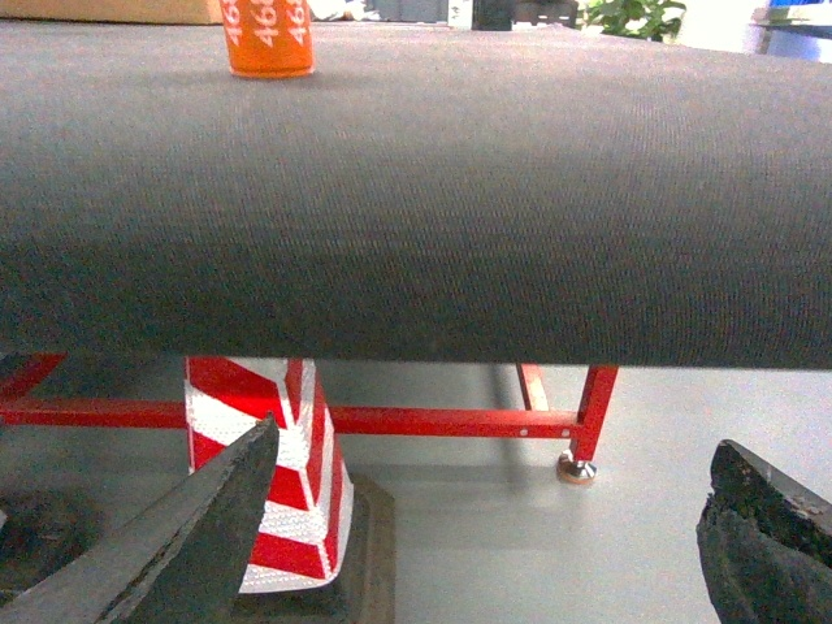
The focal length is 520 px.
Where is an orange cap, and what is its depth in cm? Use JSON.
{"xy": [268, 39], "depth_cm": 27.5}
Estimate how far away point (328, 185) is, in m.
0.168
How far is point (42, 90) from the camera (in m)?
0.239
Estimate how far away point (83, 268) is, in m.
0.159
